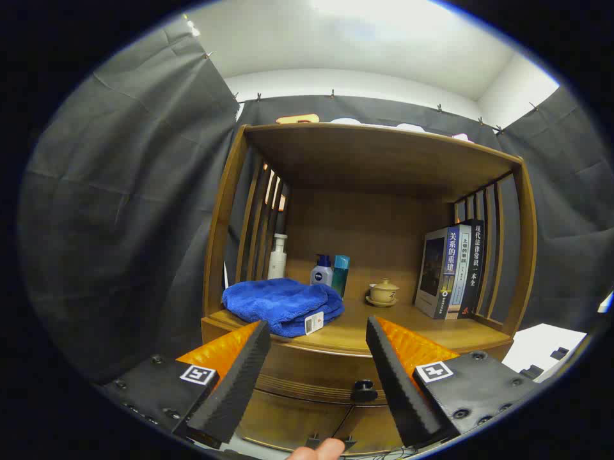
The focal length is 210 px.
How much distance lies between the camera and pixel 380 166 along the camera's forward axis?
458mm

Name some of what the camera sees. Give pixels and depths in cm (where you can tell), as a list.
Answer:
- white bottle [277, 257]: 54.3 cm
- folded blue towel [282, 305]: 28.2 cm
- countertop [416, 329]
- small lidded teacup [383, 292]: 49.6 cm
- blue-and-white bottle [322, 271]: 53.8 cm

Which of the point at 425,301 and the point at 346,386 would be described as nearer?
the point at 346,386

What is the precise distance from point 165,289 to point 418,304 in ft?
3.316

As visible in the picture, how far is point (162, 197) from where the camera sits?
0.789m

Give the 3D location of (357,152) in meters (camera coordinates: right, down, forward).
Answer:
(0.104, -0.191, 0.409)

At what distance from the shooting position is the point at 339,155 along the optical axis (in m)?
0.436

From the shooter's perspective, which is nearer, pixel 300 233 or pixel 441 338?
pixel 441 338

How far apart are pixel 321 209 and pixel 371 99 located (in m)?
1.167

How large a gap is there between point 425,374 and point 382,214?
2.053 ft

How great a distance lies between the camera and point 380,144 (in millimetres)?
360

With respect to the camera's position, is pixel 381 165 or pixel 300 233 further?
pixel 300 233

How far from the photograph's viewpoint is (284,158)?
483mm

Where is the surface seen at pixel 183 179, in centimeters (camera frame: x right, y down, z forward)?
(-63.4, -30.0, 91.8)

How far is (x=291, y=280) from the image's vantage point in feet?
1.383

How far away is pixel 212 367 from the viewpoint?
0.074 metres

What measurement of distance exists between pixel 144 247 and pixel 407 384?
96.0 centimetres

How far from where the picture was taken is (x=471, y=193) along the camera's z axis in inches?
18.28
